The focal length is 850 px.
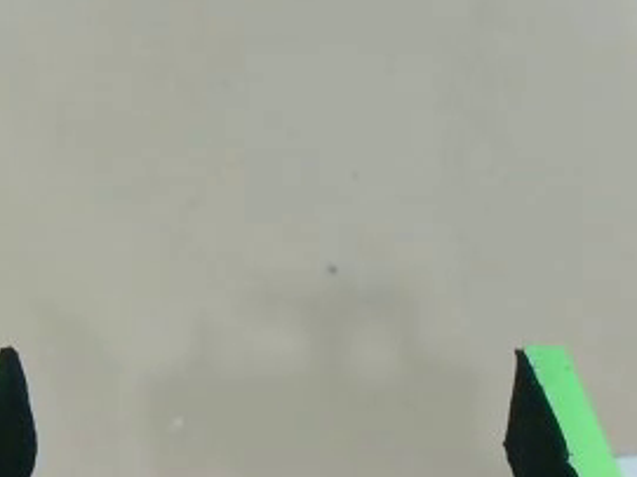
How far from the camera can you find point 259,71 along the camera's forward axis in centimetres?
46.6

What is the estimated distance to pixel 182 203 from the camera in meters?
0.45

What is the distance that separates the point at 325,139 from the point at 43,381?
200mm

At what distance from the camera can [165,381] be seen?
43.8cm

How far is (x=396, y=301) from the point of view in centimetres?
44.8

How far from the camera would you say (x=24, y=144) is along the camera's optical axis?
45.6 cm

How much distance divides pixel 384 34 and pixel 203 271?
0.545 ft

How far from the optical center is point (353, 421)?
438 mm

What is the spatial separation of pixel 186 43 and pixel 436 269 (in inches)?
7.32

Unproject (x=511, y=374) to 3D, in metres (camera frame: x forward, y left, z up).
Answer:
(0.443, -0.102, -0.073)

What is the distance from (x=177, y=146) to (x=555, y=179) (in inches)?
8.21

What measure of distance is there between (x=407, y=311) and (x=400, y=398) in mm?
46

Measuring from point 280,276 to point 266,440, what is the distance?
86 millimetres

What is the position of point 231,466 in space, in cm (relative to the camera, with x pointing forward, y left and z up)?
(43.2, 4.4, -11.9)

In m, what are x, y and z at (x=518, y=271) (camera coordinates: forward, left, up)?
(0.452, -0.107, -0.019)

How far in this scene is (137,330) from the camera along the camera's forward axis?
1.451ft

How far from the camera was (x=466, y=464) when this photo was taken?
0.43 m

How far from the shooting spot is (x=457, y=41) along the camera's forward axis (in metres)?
0.47
